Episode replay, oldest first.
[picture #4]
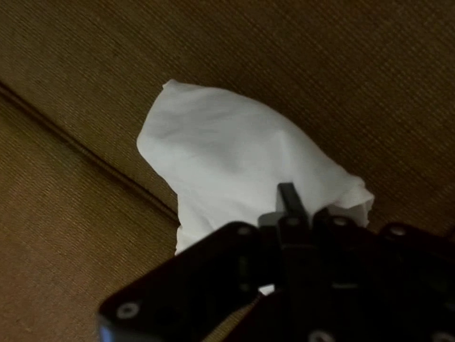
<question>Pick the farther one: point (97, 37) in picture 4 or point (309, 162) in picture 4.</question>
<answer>point (97, 37) in picture 4</answer>
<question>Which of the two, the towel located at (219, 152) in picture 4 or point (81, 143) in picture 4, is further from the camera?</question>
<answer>point (81, 143) in picture 4</answer>
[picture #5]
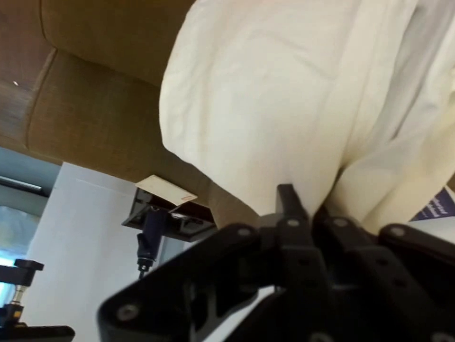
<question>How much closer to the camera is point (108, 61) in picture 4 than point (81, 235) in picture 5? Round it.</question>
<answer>309 cm</answer>
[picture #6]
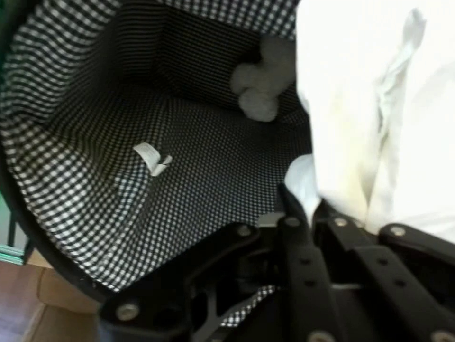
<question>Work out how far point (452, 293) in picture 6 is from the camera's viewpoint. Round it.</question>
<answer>10 cm</answer>
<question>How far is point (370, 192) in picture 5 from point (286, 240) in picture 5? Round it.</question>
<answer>6 cm</answer>
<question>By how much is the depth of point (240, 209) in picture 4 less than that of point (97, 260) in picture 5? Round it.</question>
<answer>319 cm</answer>
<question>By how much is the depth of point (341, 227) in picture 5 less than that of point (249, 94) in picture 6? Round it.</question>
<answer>39 cm</answer>
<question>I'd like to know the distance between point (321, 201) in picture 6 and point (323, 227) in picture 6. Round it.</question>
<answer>2 cm</answer>
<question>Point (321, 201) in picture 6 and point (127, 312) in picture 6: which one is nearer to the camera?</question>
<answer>point (127, 312) in picture 6</answer>
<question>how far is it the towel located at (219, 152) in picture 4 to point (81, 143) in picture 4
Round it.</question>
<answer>26 cm</answer>
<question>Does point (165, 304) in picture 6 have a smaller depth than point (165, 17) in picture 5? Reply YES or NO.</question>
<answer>YES</answer>
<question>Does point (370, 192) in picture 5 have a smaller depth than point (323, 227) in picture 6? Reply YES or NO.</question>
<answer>NO</answer>
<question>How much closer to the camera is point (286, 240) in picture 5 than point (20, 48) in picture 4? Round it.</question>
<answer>26 cm</answer>
